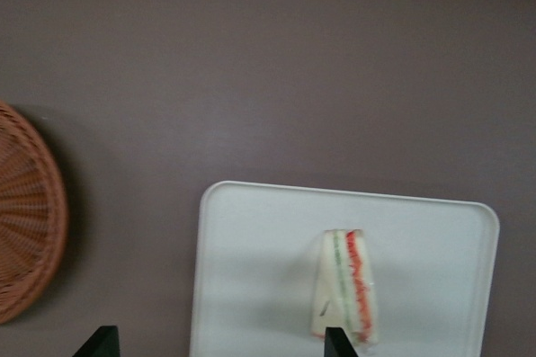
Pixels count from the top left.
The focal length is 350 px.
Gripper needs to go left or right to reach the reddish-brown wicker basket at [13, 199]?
left
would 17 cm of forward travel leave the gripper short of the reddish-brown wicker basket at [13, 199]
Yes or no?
Yes.
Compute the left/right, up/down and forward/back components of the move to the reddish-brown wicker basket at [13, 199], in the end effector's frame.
28.6 cm left; 3.2 cm up; 28.4 cm forward.
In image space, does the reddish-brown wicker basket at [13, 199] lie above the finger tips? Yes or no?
Yes.
